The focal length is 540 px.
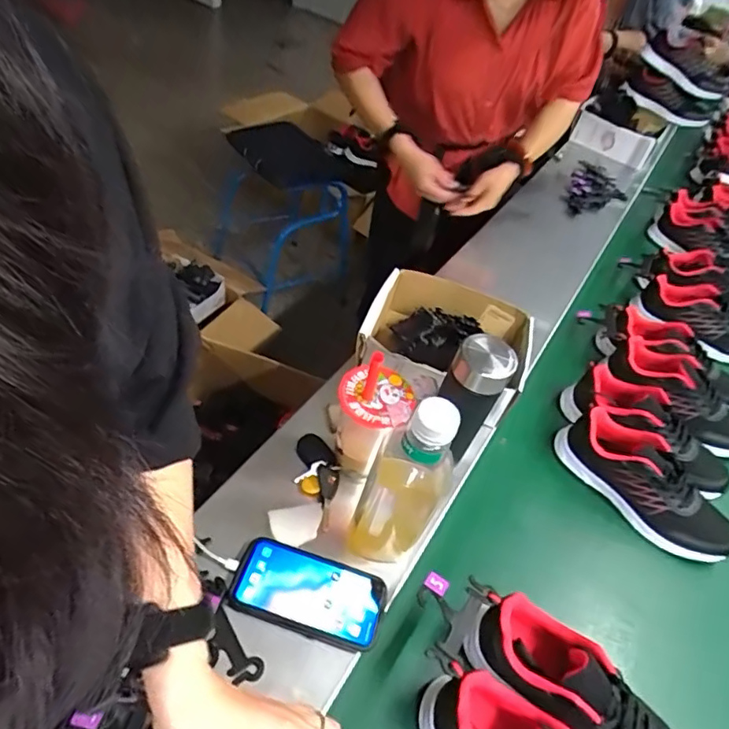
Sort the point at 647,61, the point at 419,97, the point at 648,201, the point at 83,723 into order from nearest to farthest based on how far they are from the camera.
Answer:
the point at 83,723 → the point at 419,97 → the point at 648,201 → the point at 647,61

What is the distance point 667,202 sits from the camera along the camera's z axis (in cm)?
126.6

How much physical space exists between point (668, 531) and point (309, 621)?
0.493 meters

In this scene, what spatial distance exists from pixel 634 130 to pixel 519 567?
1236mm

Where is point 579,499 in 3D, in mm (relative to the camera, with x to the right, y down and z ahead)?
(309, 194, 772)

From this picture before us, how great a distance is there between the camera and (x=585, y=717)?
0.505m

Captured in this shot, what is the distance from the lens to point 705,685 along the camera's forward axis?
60.9cm

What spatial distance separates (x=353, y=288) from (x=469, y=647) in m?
1.310

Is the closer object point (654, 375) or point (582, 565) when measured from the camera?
point (582, 565)

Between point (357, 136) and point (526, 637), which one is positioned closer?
point (526, 637)

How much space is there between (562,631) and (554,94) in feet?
3.475

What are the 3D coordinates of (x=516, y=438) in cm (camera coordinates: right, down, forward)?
(23.4, 11.3, 82.4)

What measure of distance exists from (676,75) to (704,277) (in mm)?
795

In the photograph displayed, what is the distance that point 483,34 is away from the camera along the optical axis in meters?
0.966

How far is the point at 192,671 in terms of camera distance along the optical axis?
1.085ft

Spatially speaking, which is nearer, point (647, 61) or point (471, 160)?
point (471, 160)

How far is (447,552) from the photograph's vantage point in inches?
27.95

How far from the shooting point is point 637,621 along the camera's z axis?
2.163 feet

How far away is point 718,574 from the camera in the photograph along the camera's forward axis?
2.288 feet

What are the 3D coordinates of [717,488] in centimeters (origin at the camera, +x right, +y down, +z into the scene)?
(50.2, 17.6, 76.3)

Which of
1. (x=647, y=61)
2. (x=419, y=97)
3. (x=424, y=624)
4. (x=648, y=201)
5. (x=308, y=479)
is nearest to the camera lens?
(x=424, y=624)

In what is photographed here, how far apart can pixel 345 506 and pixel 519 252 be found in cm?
89.5

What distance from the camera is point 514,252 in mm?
1361
